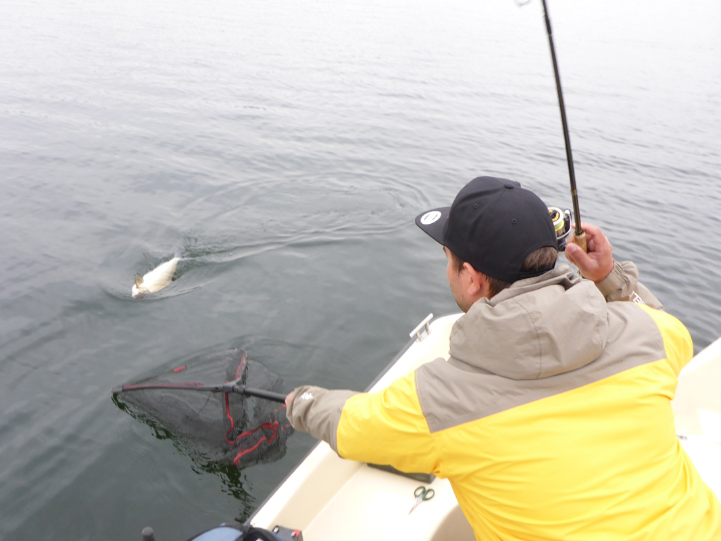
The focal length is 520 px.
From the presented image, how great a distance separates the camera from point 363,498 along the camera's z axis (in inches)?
122

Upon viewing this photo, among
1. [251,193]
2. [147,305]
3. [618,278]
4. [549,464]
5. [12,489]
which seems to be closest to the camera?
[549,464]

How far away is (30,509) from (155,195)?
598 centimetres

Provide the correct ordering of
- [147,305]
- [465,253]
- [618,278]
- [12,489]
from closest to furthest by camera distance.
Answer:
[465,253]
[618,278]
[12,489]
[147,305]

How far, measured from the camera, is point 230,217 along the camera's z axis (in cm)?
823

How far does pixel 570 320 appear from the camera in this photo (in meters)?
1.55

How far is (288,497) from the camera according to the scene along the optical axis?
2875 millimetres

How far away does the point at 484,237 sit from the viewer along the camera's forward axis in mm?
1791

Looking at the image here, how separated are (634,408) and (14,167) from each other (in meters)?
10.9

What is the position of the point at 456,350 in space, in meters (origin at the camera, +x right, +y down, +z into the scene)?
(0.32, 0.26, 1.72)

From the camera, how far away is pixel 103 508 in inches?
146

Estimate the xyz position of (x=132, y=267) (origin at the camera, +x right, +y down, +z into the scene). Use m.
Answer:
(-2.90, -0.04, 6.72)

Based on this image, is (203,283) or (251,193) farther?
(251,193)

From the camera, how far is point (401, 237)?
25.7 ft

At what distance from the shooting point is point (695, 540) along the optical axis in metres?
1.61

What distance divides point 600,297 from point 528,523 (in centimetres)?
75

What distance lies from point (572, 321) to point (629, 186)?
1040cm

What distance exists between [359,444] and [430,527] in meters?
1.27

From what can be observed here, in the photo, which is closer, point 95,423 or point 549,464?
point 549,464

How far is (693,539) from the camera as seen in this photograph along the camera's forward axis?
160cm

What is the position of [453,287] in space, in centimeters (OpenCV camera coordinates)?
(35, 6, 196)

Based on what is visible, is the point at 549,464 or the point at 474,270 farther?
the point at 474,270

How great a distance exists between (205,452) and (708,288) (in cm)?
695
